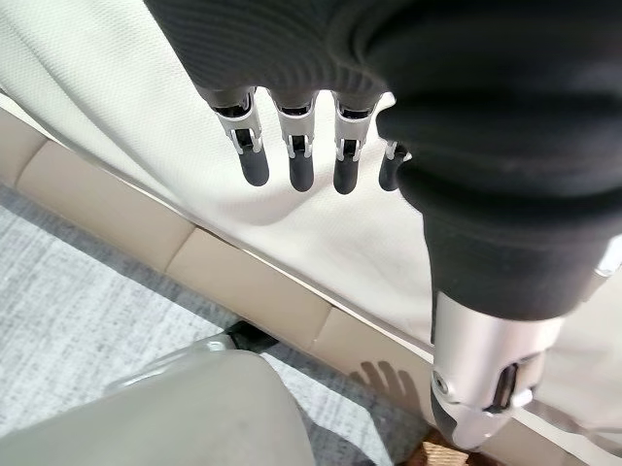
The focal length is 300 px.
Estimate the true distance between the spot at pixel (304, 143) and the spot at pixel (33, 356). Use mm. Answer in JSON.
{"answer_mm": 686}

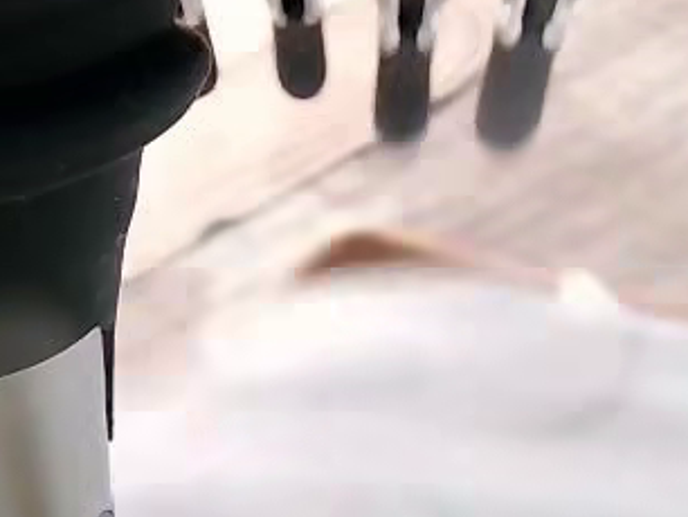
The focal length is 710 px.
Estimate the true distance between the spot at pixel (50, 270) and the spot at pixel (3, 228). Use mm. Answer in JSON.
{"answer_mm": 7}

